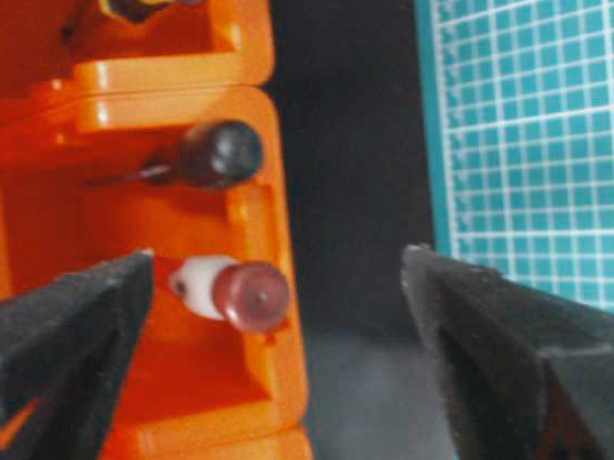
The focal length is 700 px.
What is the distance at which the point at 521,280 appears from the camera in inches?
12.58

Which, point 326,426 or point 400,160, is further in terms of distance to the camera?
point 326,426

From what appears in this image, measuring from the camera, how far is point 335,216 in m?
0.396

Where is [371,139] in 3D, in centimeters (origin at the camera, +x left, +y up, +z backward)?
(-3.4, 4.8, -37.2)

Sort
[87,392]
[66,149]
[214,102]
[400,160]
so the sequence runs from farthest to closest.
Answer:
[400,160] → [66,149] → [214,102] → [87,392]

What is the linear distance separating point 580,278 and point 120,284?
23.0 cm

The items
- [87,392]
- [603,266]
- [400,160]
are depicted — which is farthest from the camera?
[400,160]

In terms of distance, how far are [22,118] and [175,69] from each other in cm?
6.3

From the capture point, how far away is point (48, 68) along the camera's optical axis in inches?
12.75

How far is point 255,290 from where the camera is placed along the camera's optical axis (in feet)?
0.598

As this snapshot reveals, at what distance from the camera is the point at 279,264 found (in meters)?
0.219

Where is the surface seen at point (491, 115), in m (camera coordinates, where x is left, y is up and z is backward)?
(-0.084, 0.052, -0.322)

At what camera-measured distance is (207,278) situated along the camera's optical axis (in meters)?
0.199

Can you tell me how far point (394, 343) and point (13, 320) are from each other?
0.296 meters

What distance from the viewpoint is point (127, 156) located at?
0.259 meters

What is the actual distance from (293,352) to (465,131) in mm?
162

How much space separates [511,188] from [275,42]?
0.173 metres

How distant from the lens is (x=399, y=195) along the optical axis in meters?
0.364

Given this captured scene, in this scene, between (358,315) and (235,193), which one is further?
(358,315)

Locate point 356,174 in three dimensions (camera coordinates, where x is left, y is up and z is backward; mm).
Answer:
(-27, 31, -382)

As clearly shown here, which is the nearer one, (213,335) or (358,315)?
(213,335)

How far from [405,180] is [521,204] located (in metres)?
0.065

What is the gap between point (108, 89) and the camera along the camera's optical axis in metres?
0.199
